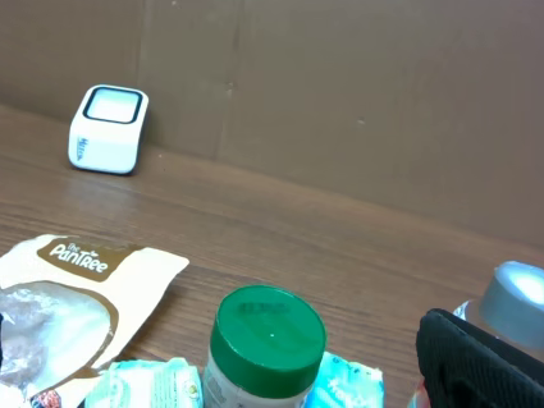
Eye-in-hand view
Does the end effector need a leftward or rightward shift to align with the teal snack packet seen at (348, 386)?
I'd say right.

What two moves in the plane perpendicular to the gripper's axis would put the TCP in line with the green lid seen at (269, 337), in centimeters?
Move 2.7 cm right and 10.6 cm down.

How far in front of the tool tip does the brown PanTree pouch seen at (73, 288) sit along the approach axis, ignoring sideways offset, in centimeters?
Close to 17.5 cm.

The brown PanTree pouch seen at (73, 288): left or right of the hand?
Left for the brown PanTree pouch seen at (73, 288).

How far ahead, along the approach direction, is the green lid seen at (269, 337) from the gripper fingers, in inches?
4.0 in.

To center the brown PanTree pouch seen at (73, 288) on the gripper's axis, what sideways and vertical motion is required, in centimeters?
Shift 11.0 cm left and 13.5 cm down.

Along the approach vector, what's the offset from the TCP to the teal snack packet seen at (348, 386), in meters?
0.121 m along the approach axis.

